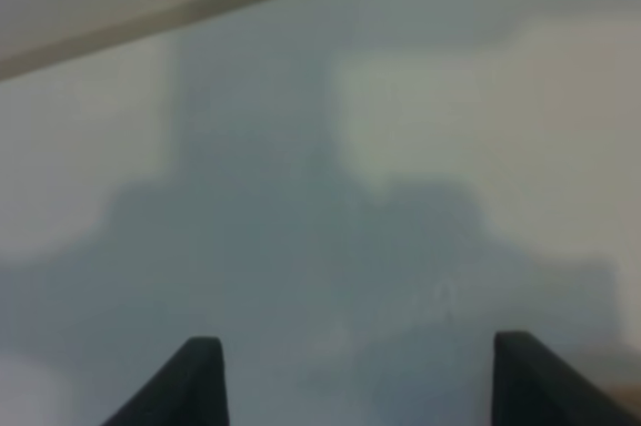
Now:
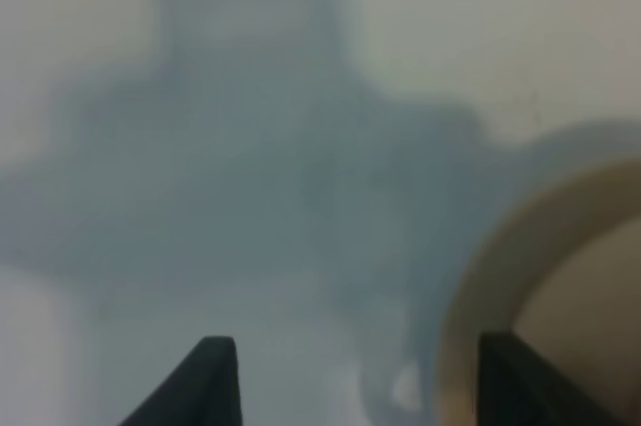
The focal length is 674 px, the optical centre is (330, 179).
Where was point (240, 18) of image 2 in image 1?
[173, 219]
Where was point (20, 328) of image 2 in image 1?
out of view
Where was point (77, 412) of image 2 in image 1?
out of view
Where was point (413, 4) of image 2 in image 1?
[331, 206]
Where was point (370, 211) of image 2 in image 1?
[289, 407]
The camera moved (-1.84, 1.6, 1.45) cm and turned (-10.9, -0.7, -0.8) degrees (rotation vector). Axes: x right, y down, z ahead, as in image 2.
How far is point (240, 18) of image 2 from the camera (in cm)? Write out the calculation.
Match in image 1: (173, 219)
Lens distortion: small
Corrected for the turn = (173, 219) rotated by (10.9, 0.7, 0.8) degrees = (181, 88)
Shift in y = 88 - 18 = 70 px
Pixels from centre = 88 - 179 = -91 px
Depth = (focal length · move down - pixels from centre · move ahead) / shift = (674 · 1.6 - (-91) · 1.45) / 70 = (1078.4 - (-131.95)) / 70 = 1210.35 / 70 = 17.3 cm
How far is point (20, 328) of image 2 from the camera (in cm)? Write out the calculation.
Match in image 1: out of view, so can't triangulate
Depth by eye ≈ 16.2 cm
